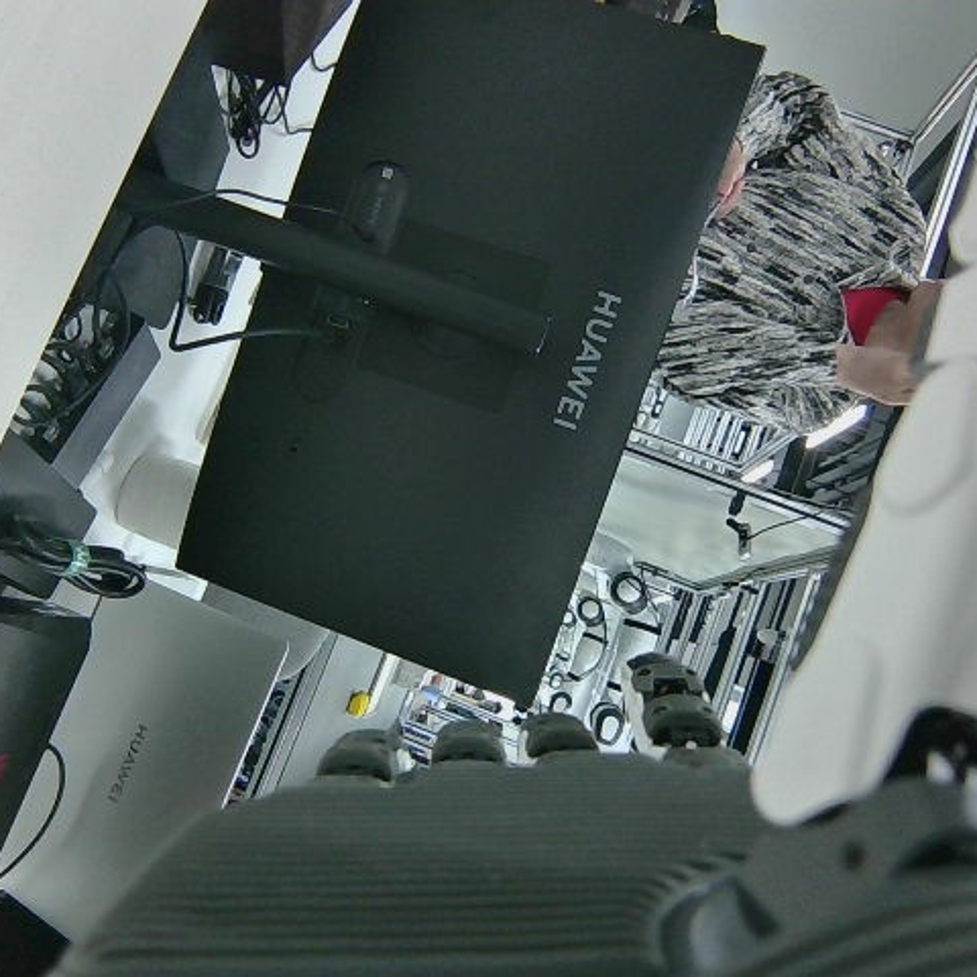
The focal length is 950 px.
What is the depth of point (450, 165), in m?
0.729
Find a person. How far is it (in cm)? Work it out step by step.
Pixel: (802, 226)
Opposite edges: (767, 422), (866, 142)
Apparent span = √((866 - 767)² + (422 - 142)²) = 297 px
Actual span ≈ 43.5 cm
Distance from the camera = focal length · actual span / apparent span = 950 · 43.5 / 297 = 139.1 cm
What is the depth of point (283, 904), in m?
0.095
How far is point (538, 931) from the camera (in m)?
0.093
